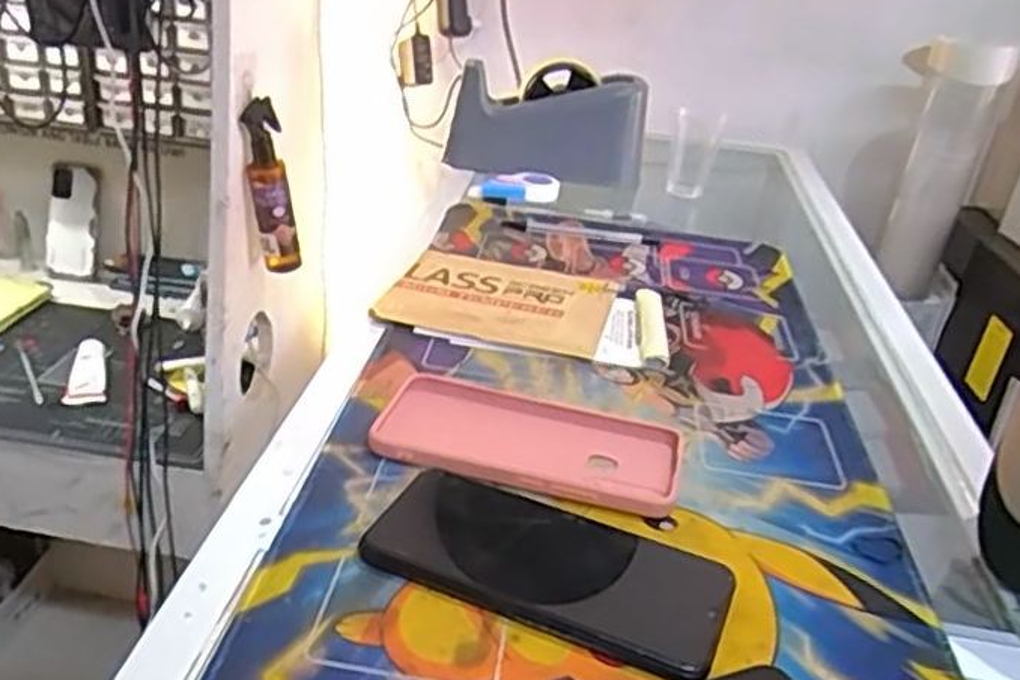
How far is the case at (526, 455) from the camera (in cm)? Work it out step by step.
Opposite edges: (379, 412), (679, 480)
Actual size ≈ 17.2 cm
Apparent size = √((679 − 379)² + (480 − 412)²) = 308 px
Focal length ≈ 910 px
Distance from the camera = focal length × actual size ÷ apparent size = 910 × 17.2 ÷ 308 = 50.8 cm
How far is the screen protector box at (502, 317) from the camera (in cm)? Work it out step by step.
Opposite edges: (380, 296), (669, 349)
Actual size ≈ 21.7 cm
Apparent size = √((669 − 380)² + (349 − 296)²) = 294 px
Distance from the camera = focal length × actual size ÷ apparent size = 910 × 21.7 ÷ 294 = 67.2 cm
